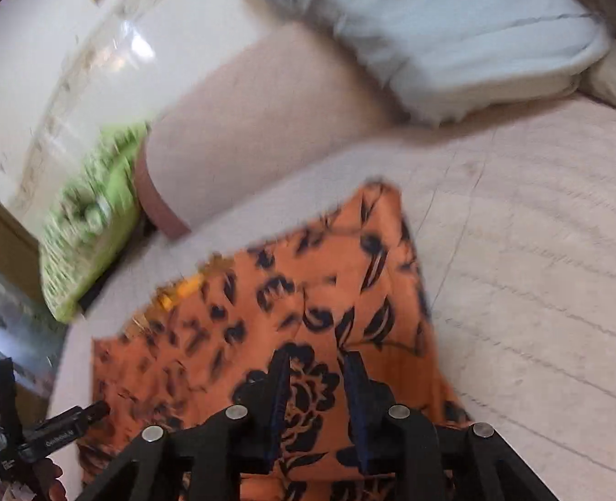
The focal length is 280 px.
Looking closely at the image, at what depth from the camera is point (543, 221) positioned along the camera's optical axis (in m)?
0.147

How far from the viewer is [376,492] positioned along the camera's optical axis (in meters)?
0.101

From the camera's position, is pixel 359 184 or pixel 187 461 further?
pixel 359 184

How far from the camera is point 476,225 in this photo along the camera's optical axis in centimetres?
17.9

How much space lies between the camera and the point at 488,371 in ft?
0.388

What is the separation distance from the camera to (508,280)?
141 millimetres

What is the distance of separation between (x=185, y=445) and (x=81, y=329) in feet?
2.525

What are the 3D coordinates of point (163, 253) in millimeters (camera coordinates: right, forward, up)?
(-292, 518, 1)

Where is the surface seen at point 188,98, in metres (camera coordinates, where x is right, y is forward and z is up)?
(-0.227, 0.450, 0.299)

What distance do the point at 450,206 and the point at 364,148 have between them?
0.182 m

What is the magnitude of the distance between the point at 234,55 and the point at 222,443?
74.5 centimetres

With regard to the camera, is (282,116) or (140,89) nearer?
(282,116)

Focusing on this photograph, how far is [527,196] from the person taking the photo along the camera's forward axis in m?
0.166

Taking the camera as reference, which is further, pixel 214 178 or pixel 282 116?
pixel 214 178

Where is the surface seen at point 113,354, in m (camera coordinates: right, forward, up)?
(-0.271, 0.299, -0.134)

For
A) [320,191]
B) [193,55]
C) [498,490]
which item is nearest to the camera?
[498,490]

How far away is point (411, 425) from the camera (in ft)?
0.211

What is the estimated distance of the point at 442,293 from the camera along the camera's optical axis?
0.165m

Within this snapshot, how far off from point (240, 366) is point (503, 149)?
0.298 metres

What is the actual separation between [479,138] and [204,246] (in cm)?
40.1

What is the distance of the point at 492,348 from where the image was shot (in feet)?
0.410

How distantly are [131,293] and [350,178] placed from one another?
1.517ft

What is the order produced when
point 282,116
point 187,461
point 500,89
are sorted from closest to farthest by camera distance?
point 187,461 → point 500,89 → point 282,116
